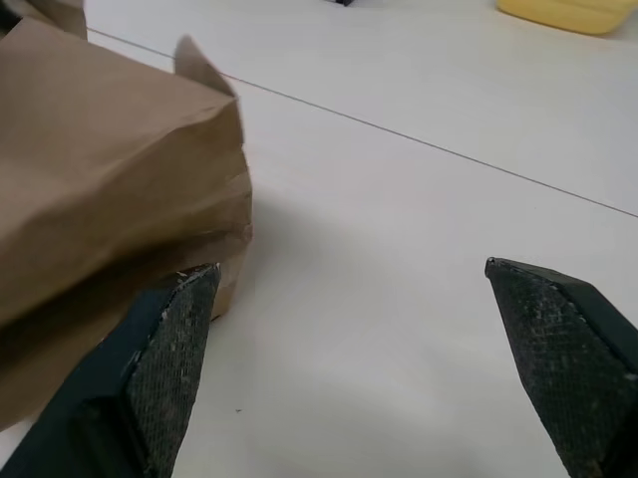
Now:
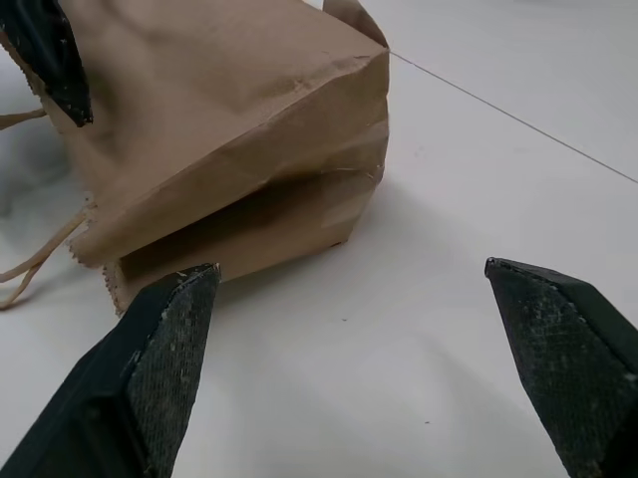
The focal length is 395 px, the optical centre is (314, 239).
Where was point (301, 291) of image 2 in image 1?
hidden
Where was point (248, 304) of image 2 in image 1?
hidden
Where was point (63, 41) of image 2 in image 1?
out of view
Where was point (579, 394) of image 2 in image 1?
on the gripper
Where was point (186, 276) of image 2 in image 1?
on the gripper
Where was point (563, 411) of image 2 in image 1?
on the gripper
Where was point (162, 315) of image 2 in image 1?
on the gripper
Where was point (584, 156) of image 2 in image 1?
[444, 153]
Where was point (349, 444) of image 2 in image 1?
out of view
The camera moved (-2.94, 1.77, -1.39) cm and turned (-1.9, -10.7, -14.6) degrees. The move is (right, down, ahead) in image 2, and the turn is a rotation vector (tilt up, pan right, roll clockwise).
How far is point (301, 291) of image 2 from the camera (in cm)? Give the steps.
In image 1: hidden, so can't triangulate
Estimated depth ≈ 18.1 cm
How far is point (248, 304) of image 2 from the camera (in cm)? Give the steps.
In image 1: hidden, so can't triangulate
Estimated depth ≈ 17.6 cm
